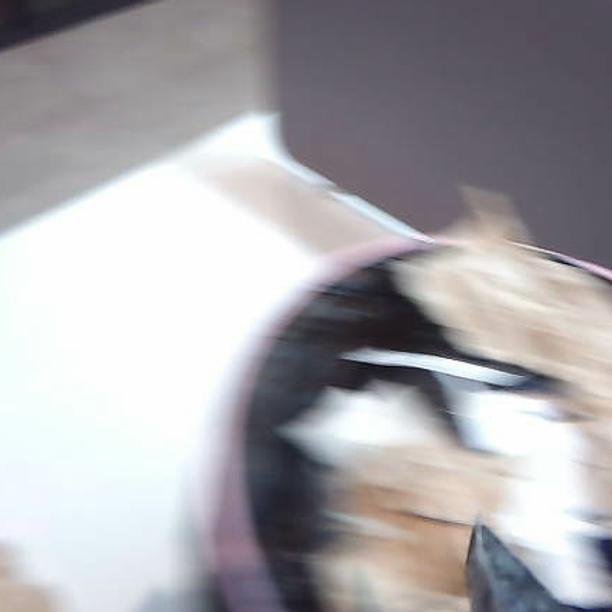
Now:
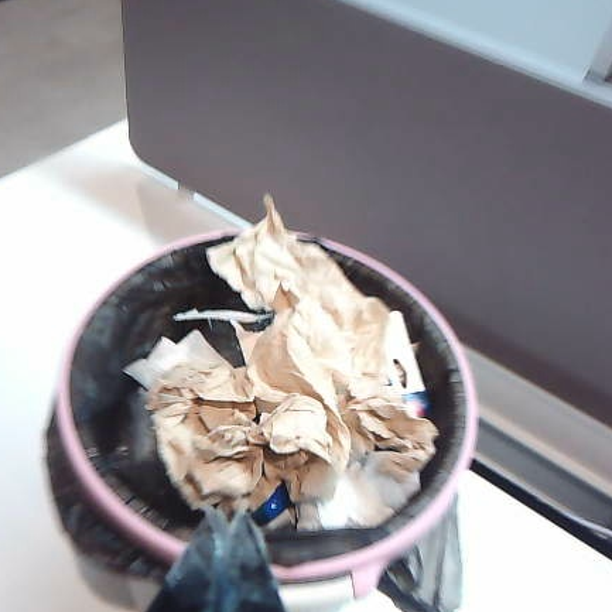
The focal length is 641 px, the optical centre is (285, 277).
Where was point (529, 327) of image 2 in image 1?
out of view
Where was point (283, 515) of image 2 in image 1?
out of view
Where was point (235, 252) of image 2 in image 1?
[447, 271]
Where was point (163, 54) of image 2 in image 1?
[316, 26]
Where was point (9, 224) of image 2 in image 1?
[136, 224]
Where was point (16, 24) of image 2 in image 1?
[149, 27]
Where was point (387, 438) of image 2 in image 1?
out of view
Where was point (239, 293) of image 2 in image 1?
[452, 332]
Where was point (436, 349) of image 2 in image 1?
out of view
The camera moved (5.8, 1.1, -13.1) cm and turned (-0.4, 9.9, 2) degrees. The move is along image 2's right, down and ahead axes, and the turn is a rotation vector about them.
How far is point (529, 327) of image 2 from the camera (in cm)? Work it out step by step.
Same point in image 1: out of view, so can't triangulate
Estimated depth: about 67.6 cm
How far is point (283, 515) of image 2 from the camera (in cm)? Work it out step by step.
Same point in image 1: out of view, so can't triangulate
Estimated depth: about 35.7 cm
